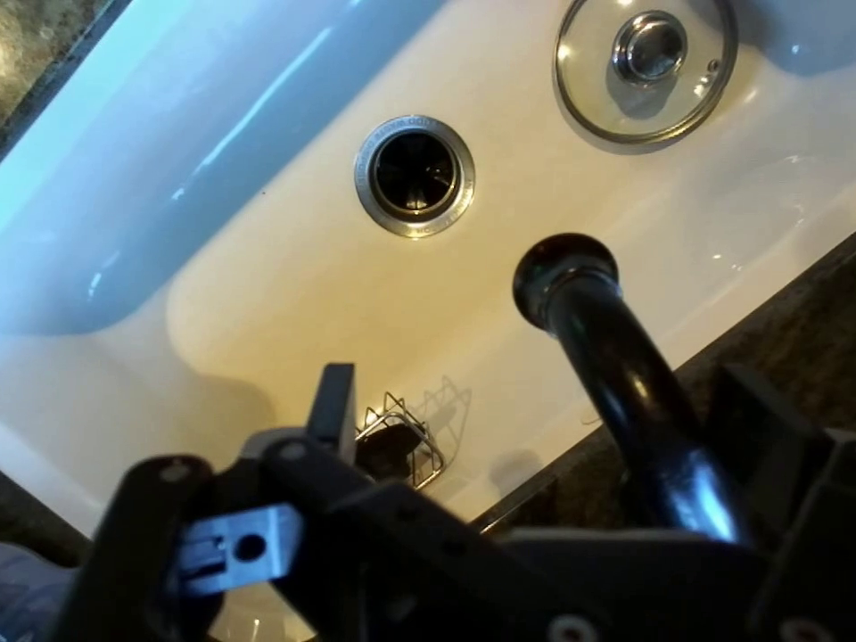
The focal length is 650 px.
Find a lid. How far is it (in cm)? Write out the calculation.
Pixel: (645, 50)
Endpoints: (555, 71), (730, 71)
Apparent span = 730 - 555 = 175 px
True span: about 15.1 cm
Distance from the camera = focal length * true span / apparent span = 650 * 15.1 / 175 = 56.1 cm
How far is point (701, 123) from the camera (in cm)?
59.0
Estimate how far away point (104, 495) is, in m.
0.538
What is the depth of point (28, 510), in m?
0.498
